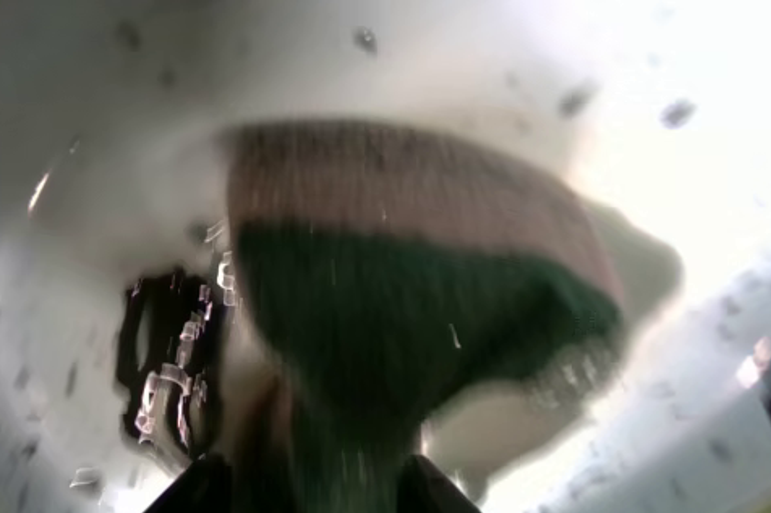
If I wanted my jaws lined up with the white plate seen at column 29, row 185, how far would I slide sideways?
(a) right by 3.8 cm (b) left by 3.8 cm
b
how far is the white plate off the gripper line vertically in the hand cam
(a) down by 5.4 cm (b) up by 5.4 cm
b
